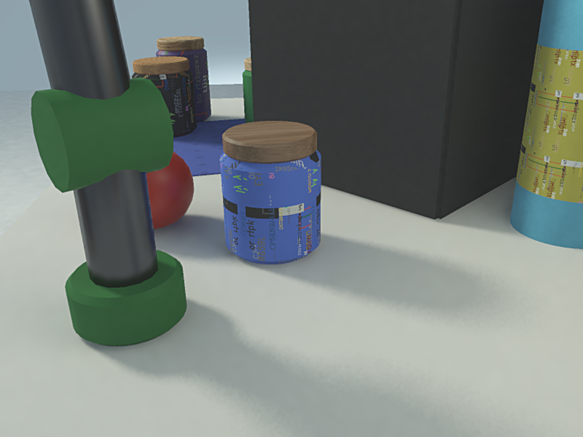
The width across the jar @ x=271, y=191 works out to 75 mm.
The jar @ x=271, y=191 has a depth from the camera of 404 mm.
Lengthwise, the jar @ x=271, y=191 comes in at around 115 mm.
